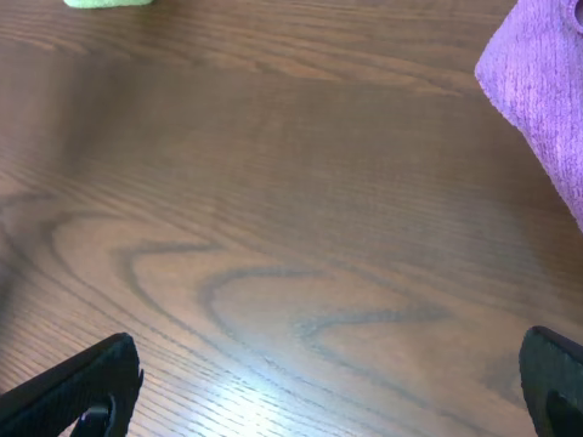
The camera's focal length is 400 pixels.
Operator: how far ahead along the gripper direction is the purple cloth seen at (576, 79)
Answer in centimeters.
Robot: 19.3 cm
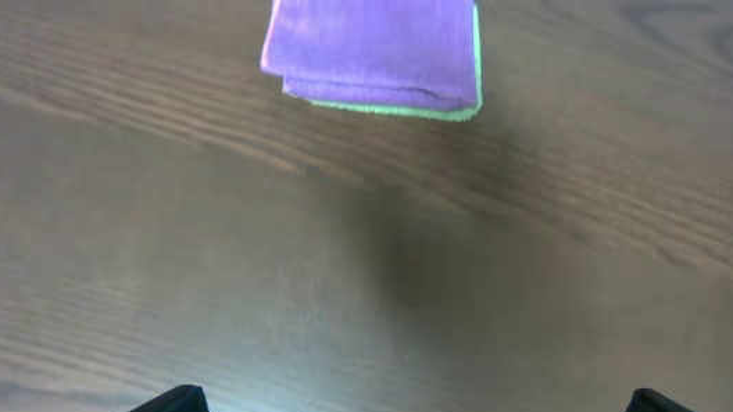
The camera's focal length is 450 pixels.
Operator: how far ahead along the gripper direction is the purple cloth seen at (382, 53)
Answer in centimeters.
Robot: 28.9 cm
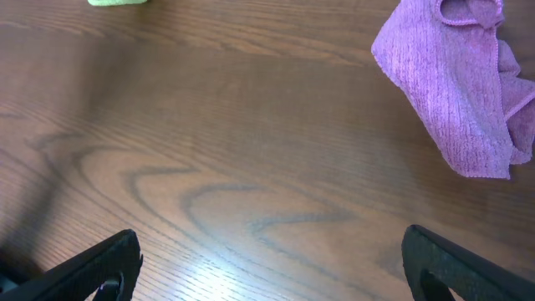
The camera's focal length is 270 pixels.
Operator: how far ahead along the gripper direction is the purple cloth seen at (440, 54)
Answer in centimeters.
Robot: 19.3 cm
